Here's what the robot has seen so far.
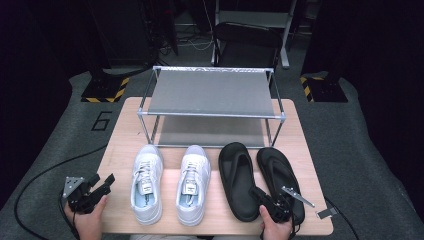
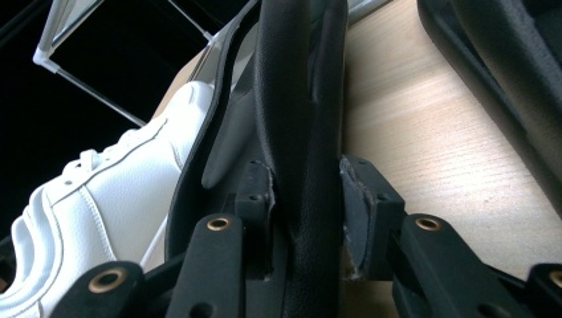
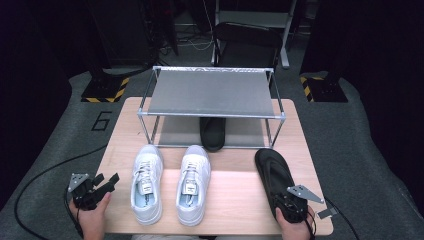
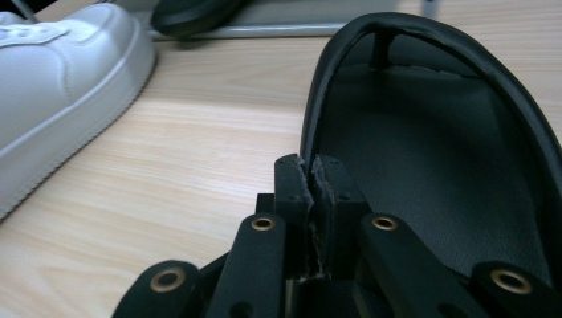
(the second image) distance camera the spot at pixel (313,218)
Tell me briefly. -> Approximately 8.8 centimetres.
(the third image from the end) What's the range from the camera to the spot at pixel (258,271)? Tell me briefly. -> It's about 7.6 centimetres away.
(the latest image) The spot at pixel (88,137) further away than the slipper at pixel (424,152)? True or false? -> true
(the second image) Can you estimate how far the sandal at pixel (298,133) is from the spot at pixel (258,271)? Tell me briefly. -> Close to 4.8 centimetres.
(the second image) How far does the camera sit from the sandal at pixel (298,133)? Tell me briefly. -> The camera is 10.2 centimetres from the sandal at pixel (298,133).
